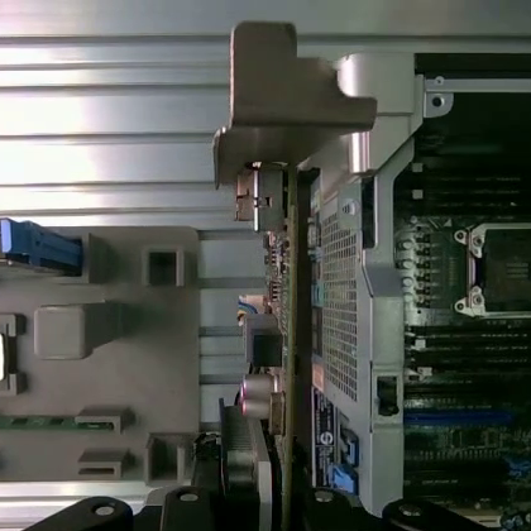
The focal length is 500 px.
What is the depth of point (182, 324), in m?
0.407
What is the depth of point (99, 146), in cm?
40.6
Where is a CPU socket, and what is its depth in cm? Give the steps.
Position in the image: (520, 271)
Endpoints: (515, 224), (515, 316)
Size in pixels = 316 - 224 = 92 px
True size ≈ 7.3 cm
Depth = focal length · true size / size in pixels = 500 · 7.3 / 92 = 39.7 cm
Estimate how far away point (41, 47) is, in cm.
40.4
